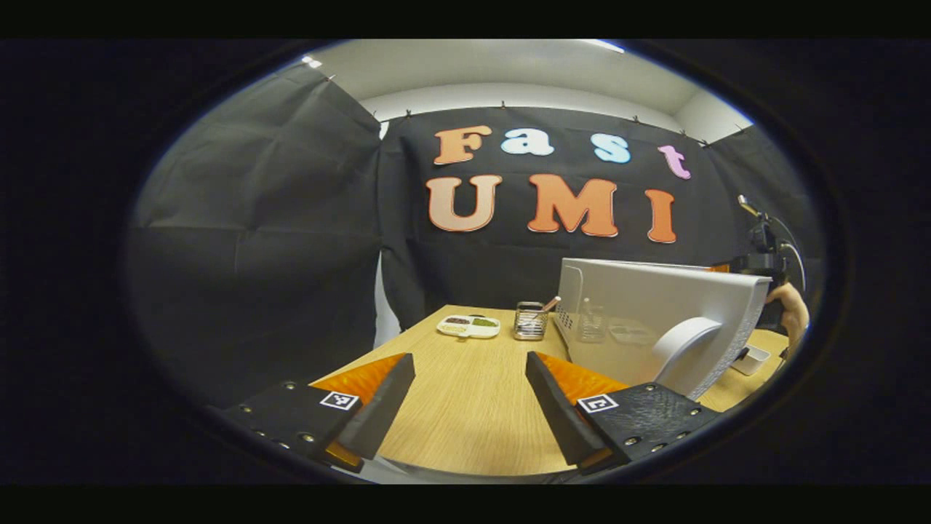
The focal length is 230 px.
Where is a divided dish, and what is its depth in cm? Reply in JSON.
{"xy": [469, 325], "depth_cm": 62.3}
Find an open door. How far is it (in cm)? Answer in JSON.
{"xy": [640, 306], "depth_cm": 21.3}
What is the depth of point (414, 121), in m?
1.067
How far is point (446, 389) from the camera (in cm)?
32.0
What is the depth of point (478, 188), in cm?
93.2
